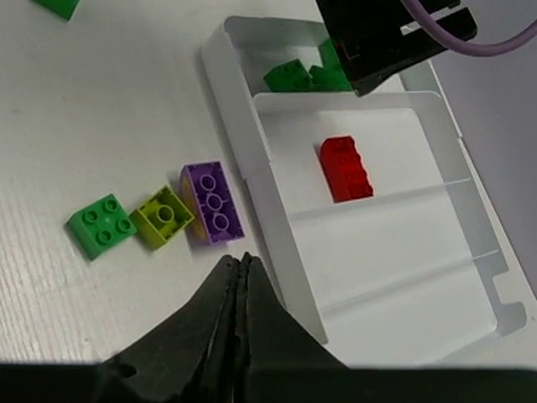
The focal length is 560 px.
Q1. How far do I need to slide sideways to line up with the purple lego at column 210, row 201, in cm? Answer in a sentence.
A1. With respect to the gripper tips, the lateral displacement of the purple lego at column 210, row 201 is 3.6 cm to the left.

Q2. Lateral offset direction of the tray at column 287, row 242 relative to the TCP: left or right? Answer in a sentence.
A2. To center on the tray at column 287, row 242, the arm must translate right.

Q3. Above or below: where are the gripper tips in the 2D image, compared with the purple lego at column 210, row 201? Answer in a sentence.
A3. In the 2D image, the gripper tips are below the purple lego at column 210, row 201.

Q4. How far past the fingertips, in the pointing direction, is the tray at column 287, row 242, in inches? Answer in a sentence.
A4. The along-axis distance from the fingertips to the tray at column 287, row 242 works out to 6.8 in.

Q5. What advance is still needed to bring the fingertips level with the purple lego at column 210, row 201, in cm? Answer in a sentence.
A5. Along the gripper's pointing direction, the purple lego at column 210, row 201 lies ahead of the fingertips by 19.3 cm.

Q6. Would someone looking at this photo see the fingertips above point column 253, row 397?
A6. Yes.

